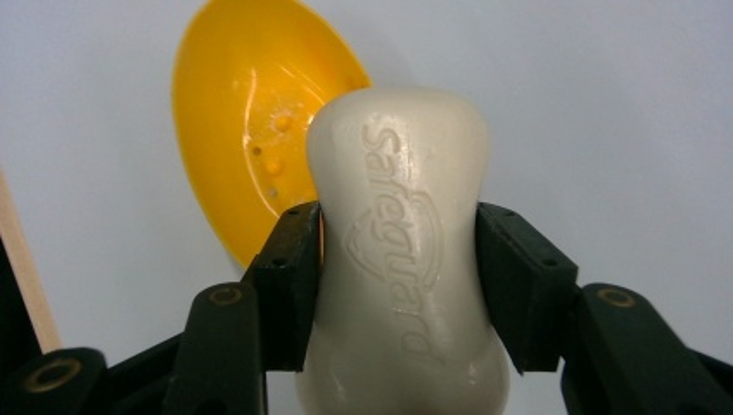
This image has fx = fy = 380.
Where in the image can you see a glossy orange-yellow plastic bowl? (246, 111)
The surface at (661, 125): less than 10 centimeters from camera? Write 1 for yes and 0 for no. 0
